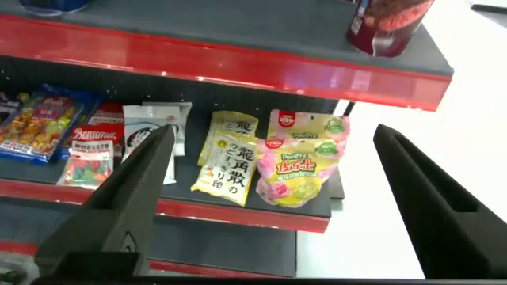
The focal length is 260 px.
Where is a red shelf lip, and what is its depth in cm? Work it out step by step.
Position in the image: (64, 43)
Edge pixels: (220, 83), (226, 45)
Size in pixels = √((226 - 220)² + (83 - 45)²) = 38 px
Actual size ≈ 4.1 cm
Depth = focal length · actual size / size in pixels = 260 · 4.1 / 38 = 28.1 cm
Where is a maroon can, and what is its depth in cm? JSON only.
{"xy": [386, 20], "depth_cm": 25.6}
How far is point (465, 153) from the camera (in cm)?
143.8
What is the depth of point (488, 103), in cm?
168.3
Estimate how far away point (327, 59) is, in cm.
27.7
